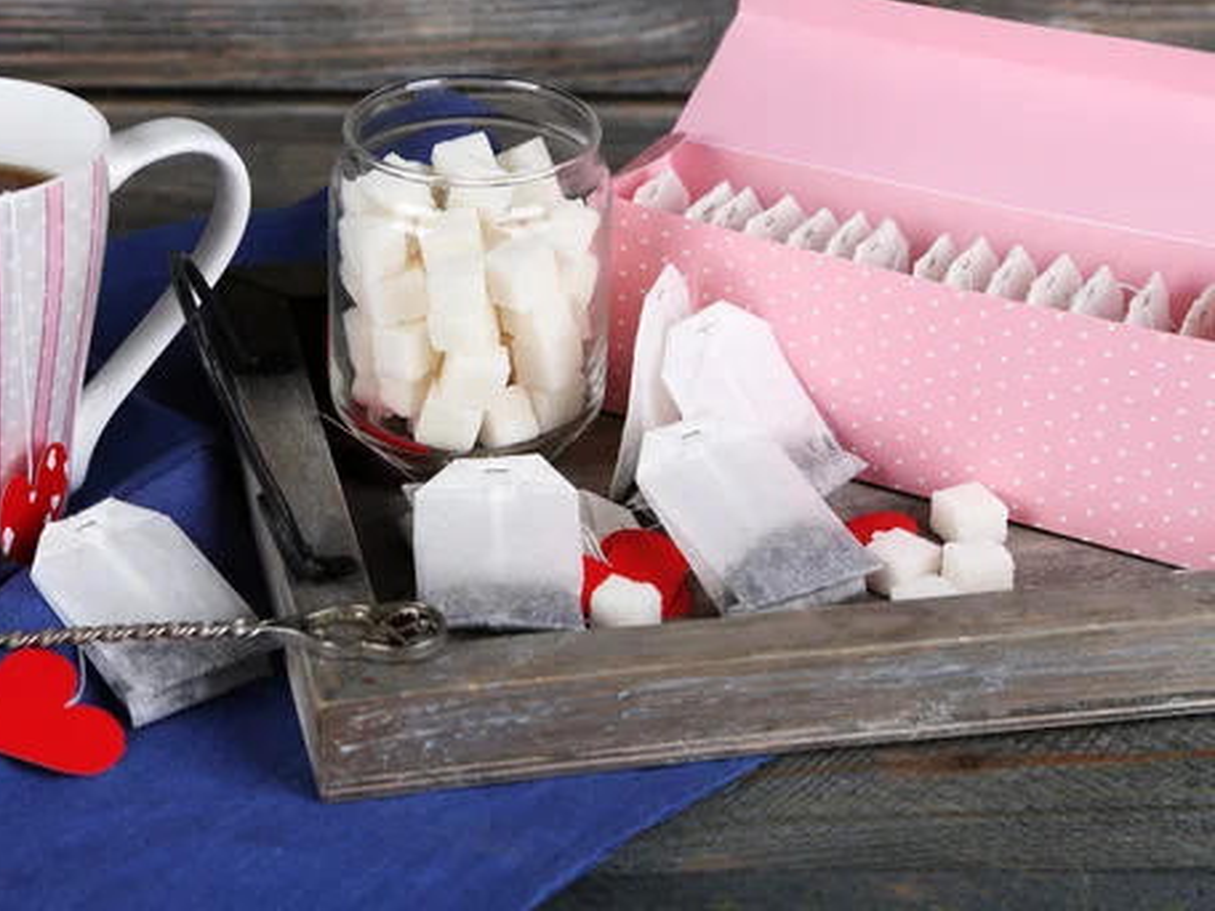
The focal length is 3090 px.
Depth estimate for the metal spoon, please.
78.8 centimetres.
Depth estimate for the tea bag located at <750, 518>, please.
84.2 centimetres.
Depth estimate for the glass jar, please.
86.3 centimetres.
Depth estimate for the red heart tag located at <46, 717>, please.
80.1 centimetres.
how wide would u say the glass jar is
7.9 centimetres.
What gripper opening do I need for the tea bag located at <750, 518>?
4.1 centimetres.
